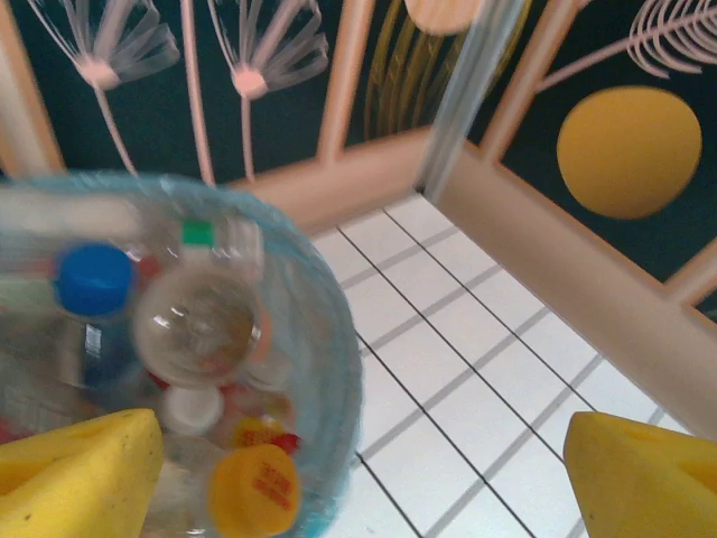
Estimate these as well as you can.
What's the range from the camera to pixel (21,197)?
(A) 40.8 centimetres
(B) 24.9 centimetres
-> (B) 24.9 centimetres
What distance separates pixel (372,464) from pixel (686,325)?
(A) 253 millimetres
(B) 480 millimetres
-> (B) 480 millimetres
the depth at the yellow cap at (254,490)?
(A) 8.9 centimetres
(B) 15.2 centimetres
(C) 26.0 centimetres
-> (B) 15.2 centimetres
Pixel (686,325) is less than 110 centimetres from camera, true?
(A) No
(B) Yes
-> (B) Yes
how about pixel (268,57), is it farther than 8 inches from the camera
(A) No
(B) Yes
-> (B) Yes
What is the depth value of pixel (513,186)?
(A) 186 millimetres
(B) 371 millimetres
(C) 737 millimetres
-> (C) 737 millimetres
